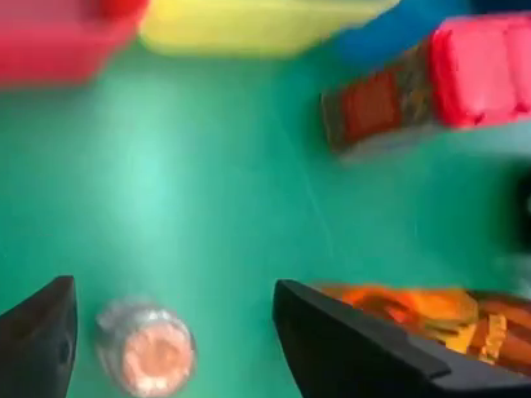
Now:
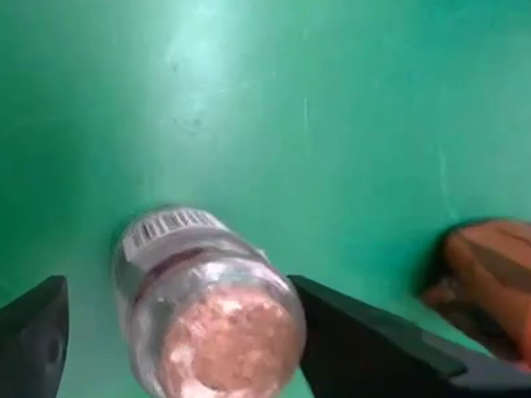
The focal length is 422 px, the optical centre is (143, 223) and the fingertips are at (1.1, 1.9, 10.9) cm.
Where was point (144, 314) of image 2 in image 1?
[113, 349]
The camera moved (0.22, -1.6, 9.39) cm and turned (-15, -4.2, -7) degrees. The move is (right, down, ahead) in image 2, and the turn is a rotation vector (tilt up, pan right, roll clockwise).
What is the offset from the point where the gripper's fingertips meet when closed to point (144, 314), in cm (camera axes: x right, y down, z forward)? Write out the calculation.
Same point in image 1: (113, 349)
Lens distortion: small
Corrected for the turn = (113, 349) rotated by (15, 4.2, 7) degrees = (137, 232)
Parallax in y = 232 - 314 = -82 px
Pixels from centre = 232 - 223 = 9 px
Depth = (focal length * move down - pixels from centre * move ahead) / parallax = (422 * (-1.6) - 9 * 9.39) / (-82) = (-675.2 - 84.51) / (-82) = -759.71 / (-82) = 9.3 cm
Right of the camera = (x - centre x) * depth / focal length = (144 - 143) * 9.3 / 422 = 0.0 cm
Down from the camera = (y - centre y) * depth / focal length = (314 - 223) * 9.3 / 422 = 2.0 cm
From the fingertips = (right, down, depth) - fingertips = (0.0, 2.0, 9.3) - (1.1, 1.9, 10.9) = (-1.1, 0.1, -1.6) cm
Between the fingers? yes
